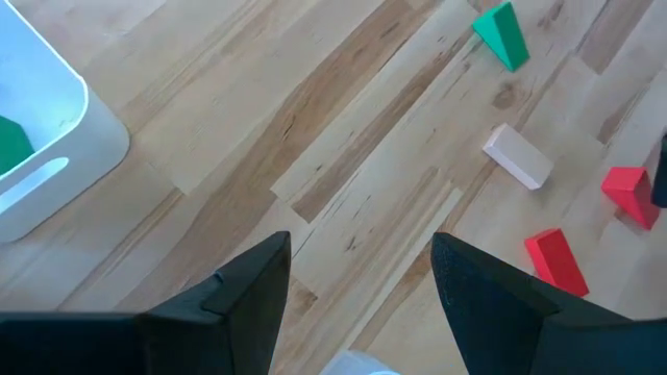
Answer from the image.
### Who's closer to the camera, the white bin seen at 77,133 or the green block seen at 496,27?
the white bin

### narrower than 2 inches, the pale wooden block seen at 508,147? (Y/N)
Y

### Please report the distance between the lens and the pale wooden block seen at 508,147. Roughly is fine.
12 inches

